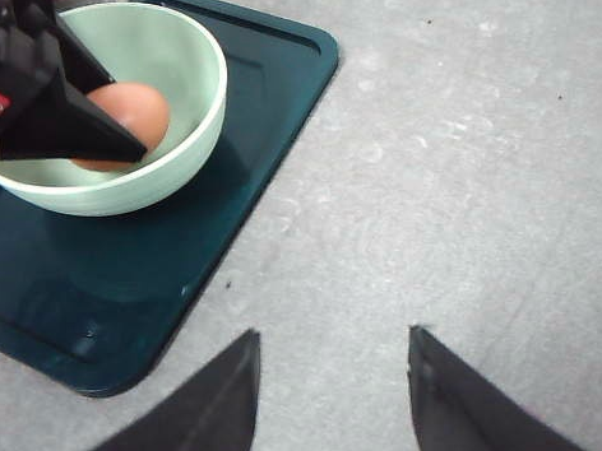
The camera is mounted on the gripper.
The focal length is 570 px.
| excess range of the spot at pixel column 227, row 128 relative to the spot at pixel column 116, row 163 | 0.056 m. |
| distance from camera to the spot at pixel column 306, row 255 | 0.310 m. |
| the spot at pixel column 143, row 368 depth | 0.275 m. |
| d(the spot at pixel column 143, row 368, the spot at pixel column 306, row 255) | 0.097 m. |
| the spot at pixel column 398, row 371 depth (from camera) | 0.274 m. |
